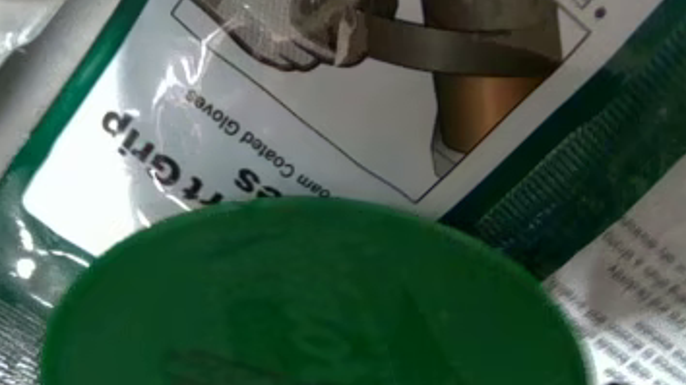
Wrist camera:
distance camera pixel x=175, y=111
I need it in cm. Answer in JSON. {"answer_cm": 10.3}
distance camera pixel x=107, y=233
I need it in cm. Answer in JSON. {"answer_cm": 11.3}
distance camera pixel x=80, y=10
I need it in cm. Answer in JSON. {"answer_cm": 10.0}
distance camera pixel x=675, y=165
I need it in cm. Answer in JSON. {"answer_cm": 10.3}
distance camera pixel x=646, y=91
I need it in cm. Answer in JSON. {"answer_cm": 9.9}
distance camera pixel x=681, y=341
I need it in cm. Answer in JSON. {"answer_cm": 11.5}
